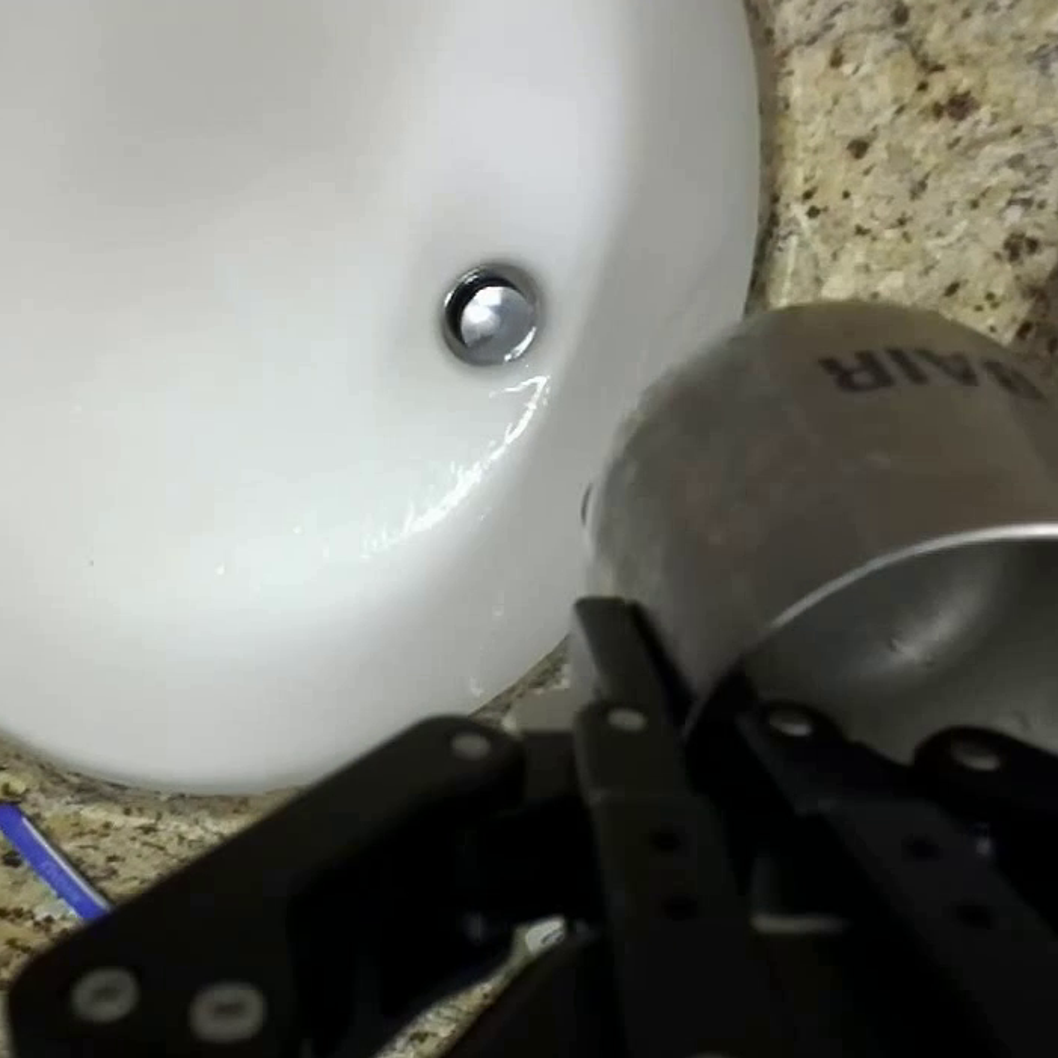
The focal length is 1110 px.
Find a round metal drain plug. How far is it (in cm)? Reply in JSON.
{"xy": [492, 314], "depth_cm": 55.6}
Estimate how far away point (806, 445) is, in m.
0.149
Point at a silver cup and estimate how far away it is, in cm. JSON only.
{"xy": [882, 538], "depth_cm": 13.3}
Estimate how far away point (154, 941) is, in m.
0.090
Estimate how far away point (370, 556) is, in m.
0.588
